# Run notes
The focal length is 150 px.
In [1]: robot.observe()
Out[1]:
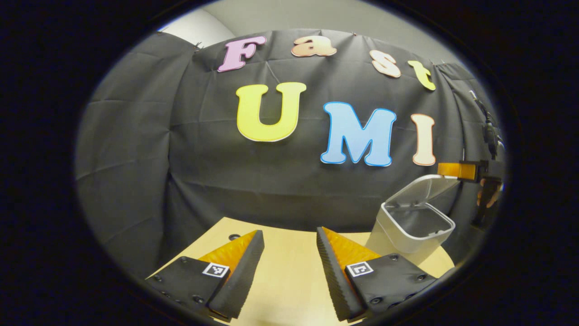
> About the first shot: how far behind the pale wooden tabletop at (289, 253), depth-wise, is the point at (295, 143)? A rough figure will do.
about 19 centimeters
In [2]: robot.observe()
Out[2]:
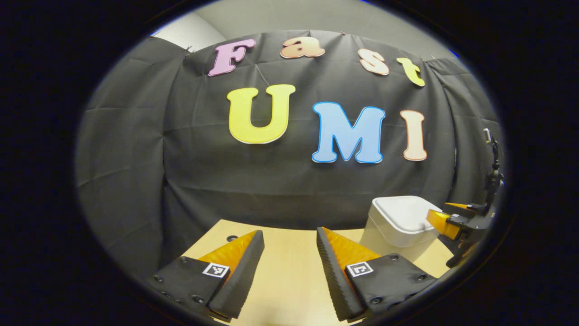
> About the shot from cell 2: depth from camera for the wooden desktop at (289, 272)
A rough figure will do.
about 40 centimeters
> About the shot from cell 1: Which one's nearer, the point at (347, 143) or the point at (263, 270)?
the point at (263, 270)
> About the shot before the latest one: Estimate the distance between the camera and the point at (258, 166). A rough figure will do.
about 74 centimeters
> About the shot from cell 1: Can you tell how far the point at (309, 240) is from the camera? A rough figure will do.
about 60 centimeters
